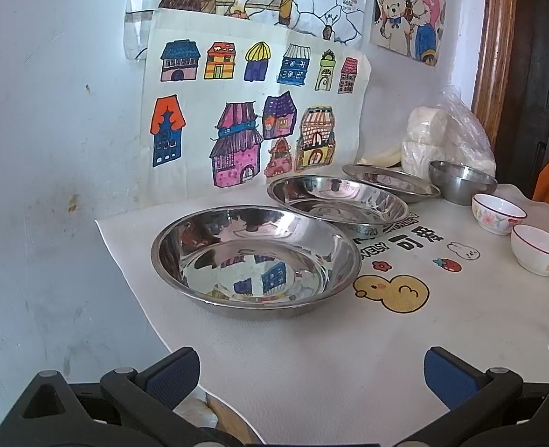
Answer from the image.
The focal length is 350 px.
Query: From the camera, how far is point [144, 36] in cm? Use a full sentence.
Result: Point [144, 36] sits 32.1 centimetres from the camera.
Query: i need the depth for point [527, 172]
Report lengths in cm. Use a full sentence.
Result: Measured from the camera, point [527, 172] is 80.8 centimetres away.
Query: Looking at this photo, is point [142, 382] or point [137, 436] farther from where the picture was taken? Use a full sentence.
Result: Of point [142, 382] and point [137, 436], the one with the larger depth is point [142, 382].
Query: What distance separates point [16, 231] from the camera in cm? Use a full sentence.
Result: Point [16, 231] is at a depth of 30.4 centimetres.
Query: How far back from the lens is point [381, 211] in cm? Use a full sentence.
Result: Relative to the camera, point [381, 211] sits at a depth of 41.6 centimetres.
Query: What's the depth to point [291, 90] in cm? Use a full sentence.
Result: Point [291, 90] is at a depth of 47.3 centimetres.
